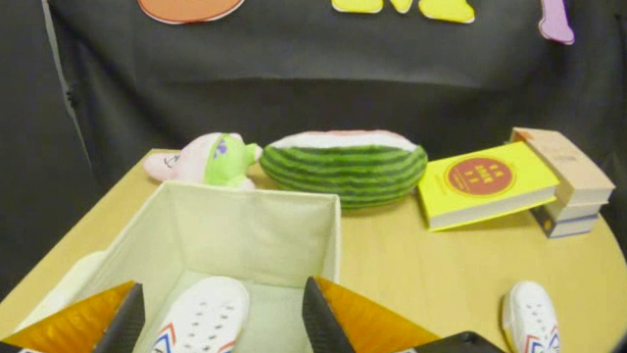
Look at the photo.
Prompt: Tell me the distance between the camera and point (264, 332). Report lengths in inches.
Response: That's 12.3 inches.

Prompt: Point (492, 144) further away than point (150, 0)?
Response: yep

Prompt: In the actual world, the yellow book located at (483, 183) is how far from the striped green watermelon-slice cushion located at (346, 166)? Report lengths in inches.
Response: Roughly 11.0 inches.

Prompt: Camera distance of the yellow book located at (483, 183)? Report lengths in inches.
Response: It's roughly 20.8 inches from the lens.

Prompt: Tell me how far into the scene the striped green watermelon-slice cushion located at (346, 166) sits, measured from the camera. Report lengths in inches.
Response: About 19.7 inches.

Prompt: Of the two, point (162, 270) and point (373, 260), which is closest to the camera?
Response: I'd say point (162, 270).

Prompt: How far off is point (137, 41) from whoever took this picture? Report lengths in inches.
Response: Roughly 24.3 inches from the viewpoint.

